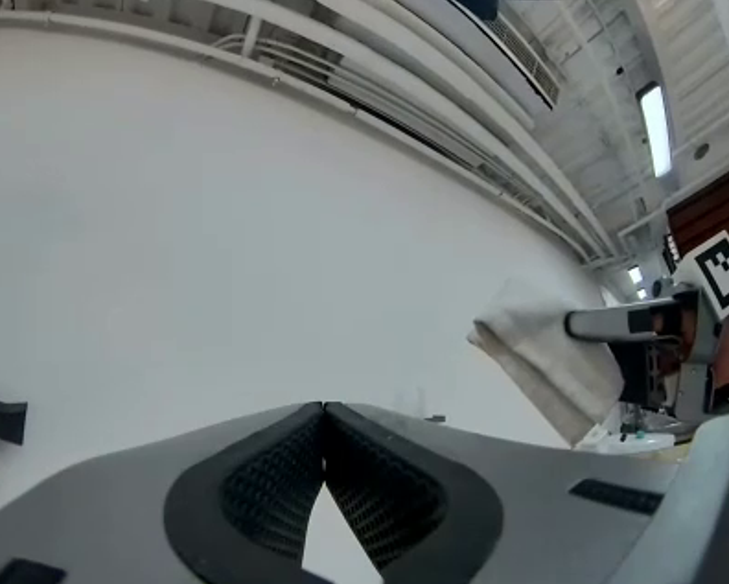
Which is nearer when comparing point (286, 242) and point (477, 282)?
point (286, 242)

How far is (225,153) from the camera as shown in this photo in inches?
37.46

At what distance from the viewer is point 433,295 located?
1373 mm

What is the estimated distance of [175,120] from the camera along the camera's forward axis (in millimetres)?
856

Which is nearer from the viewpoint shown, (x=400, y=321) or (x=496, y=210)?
(x=400, y=321)

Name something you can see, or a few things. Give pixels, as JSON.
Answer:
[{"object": "towel", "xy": [540, 352]}]

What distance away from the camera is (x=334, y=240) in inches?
44.25

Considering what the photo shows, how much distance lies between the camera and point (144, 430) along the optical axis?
535mm

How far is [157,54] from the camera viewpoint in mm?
888

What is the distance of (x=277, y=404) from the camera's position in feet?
2.521

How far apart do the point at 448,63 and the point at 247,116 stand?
3.726 ft

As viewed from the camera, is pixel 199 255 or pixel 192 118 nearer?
pixel 199 255

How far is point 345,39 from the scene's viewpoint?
1.073 meters

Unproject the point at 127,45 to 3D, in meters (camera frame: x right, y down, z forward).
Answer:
(-1.187, -1.290, 0.793)

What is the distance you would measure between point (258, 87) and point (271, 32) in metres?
0.335

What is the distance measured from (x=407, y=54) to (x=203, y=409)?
1890 mm

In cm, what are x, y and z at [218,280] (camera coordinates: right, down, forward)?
(-45.1, -3.0, 78.4)

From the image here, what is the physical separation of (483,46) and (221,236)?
181.7 centimetres
